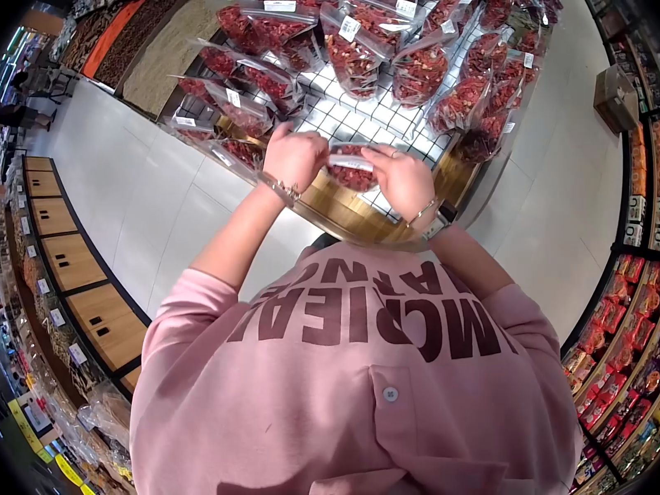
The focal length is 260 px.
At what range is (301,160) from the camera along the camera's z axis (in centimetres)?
30.1

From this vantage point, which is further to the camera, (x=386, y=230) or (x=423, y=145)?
(x=386, y=230)

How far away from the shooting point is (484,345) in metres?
0.177

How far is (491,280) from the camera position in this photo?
279mm

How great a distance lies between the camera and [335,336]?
188 millimetres

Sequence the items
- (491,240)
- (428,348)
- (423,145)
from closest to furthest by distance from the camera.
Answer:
(428,348) → (423,145) → (491,240)

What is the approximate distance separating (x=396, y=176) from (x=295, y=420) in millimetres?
281

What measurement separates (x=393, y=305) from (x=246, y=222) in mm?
200

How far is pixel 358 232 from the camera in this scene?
0.641m

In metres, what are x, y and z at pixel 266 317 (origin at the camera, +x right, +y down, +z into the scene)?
(-0.053, 0.058, 0.202)

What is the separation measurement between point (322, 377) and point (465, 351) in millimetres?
119

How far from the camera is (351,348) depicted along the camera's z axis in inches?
6.96

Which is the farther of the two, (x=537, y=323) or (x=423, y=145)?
(x=423, y=145)

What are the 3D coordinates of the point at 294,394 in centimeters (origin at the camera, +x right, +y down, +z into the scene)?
(-2.5, 10.0, 15.2)

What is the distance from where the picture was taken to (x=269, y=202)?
12.01 inches

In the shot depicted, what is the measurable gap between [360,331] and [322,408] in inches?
2.57

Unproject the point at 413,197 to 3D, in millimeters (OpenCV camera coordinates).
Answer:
(106, -64, 307)

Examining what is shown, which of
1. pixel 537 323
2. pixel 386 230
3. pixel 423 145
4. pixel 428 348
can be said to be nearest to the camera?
pixel 428 348

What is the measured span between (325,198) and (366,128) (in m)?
0.210

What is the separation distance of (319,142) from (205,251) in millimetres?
206

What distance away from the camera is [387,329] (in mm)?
185

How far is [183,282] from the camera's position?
0.274 meters
